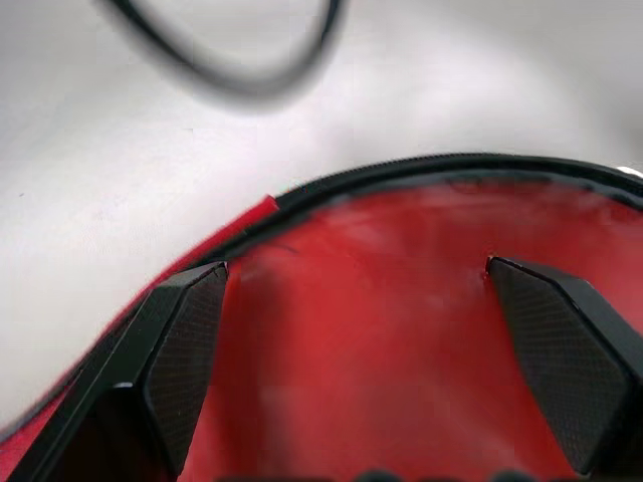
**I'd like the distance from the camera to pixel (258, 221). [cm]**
11.1 cm

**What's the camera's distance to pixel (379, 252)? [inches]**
4.2 in

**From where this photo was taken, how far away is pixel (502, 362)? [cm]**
8.8 cm

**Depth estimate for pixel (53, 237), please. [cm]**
14.0 cm

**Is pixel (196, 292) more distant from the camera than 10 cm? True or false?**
false

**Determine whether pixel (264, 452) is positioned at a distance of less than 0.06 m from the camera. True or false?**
false

